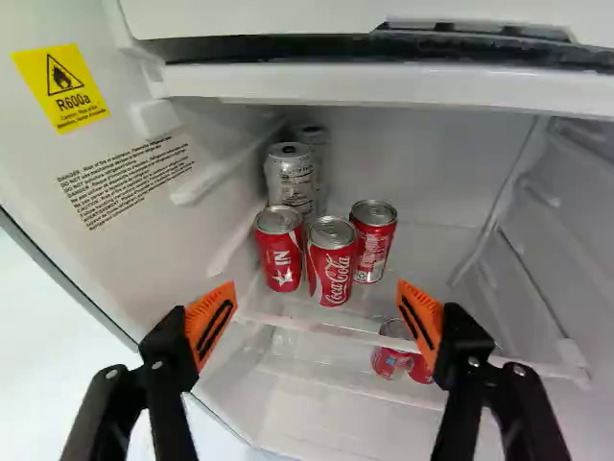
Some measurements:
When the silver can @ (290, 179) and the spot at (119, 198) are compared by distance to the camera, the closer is the spot at (119, 198).
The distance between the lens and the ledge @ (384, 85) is 0.117 metres.
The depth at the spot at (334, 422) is 0.483 metres.
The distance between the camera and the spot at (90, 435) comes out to 0.080 metres.
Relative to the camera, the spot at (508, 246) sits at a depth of 0.369 metres.
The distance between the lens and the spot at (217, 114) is 0.205 metres.
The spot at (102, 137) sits 0.122 metres from the camera.
